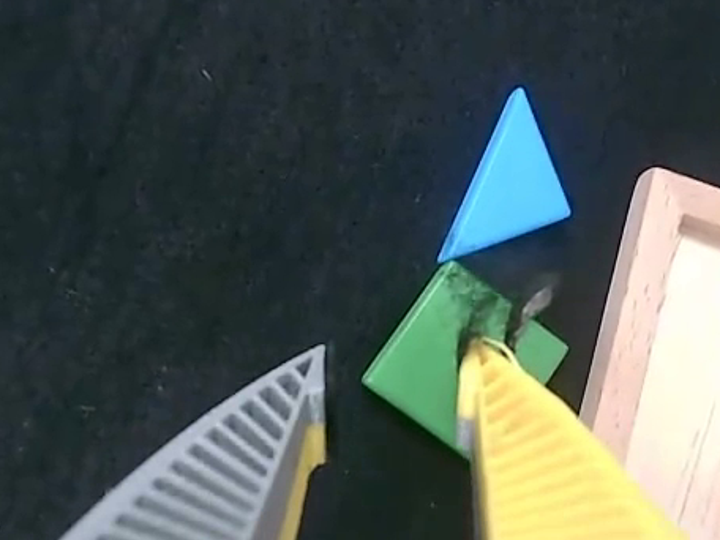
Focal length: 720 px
The direct distance between the spot at pixel x=536, y=326 and the light blue triangle located at x=512, y=182 works out to 3.3 cm.
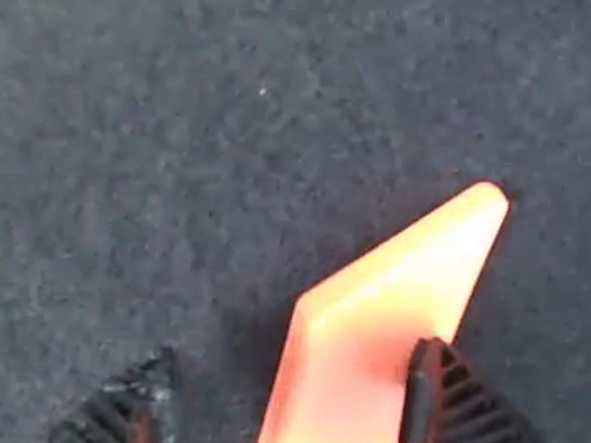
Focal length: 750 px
The direct distance between the orange parallelogram located at x=371, y=334 and the spot at pixel x=148, y=404 works out to 3.7 cm.
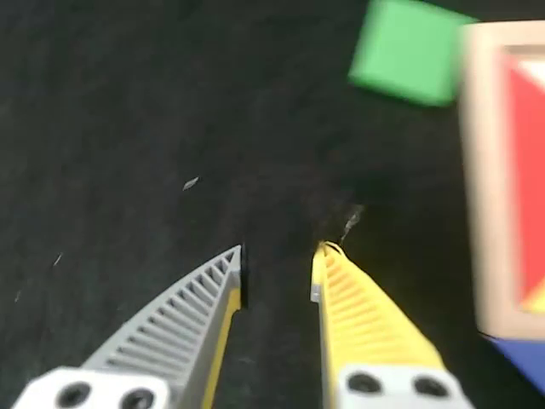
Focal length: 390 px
The direct distance between the spot at pixel x=386, y=242 and the tray located at x=484, y=170 works out to 4.6 cm.
